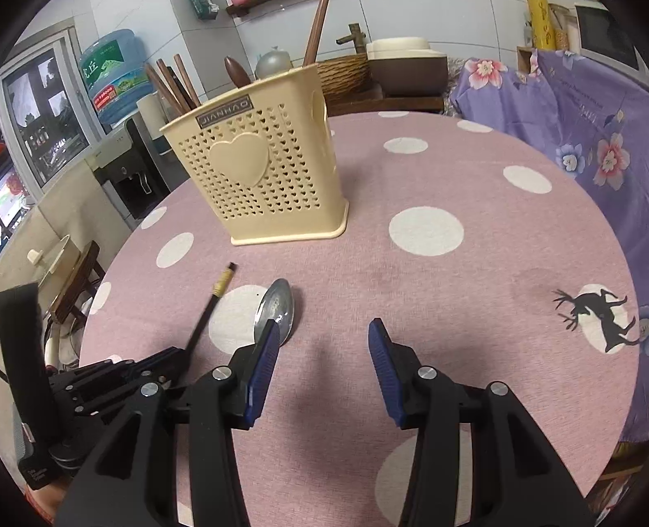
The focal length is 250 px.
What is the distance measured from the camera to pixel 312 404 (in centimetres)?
14.3

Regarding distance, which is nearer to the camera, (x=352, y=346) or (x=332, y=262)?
(x=352, y=346)

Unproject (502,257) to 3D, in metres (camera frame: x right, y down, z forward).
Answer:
(0.150, -0.004, 0.175)

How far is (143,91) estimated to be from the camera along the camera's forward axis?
60.4 centimetres

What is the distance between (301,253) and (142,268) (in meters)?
0.26

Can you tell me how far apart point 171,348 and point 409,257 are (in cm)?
21.4

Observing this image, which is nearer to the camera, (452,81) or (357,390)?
(357,390)

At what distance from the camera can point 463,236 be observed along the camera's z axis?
203 mm

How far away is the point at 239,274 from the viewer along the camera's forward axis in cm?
24.2

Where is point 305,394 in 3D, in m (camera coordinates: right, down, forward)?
(-0.012, 0.085, 0.148)

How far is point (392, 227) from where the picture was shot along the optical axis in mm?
233

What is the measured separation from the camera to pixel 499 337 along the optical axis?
136 mm

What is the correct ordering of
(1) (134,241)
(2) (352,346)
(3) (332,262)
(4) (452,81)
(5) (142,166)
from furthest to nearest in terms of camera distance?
(5) (142,166)
(4) (452,81)
(1) (134,241)
(3) (332,262)
(2) (352,346)

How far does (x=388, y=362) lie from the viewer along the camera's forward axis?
3.50 inches

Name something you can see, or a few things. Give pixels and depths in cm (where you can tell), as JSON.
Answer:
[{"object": "round table", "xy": [468, 283], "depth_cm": 17.1}, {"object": "purple flowered cover", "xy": [591, 119]}]

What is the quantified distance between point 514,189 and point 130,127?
1018mm

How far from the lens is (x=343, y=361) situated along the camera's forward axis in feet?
0.52

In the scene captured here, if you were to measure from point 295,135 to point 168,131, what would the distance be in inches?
4.65
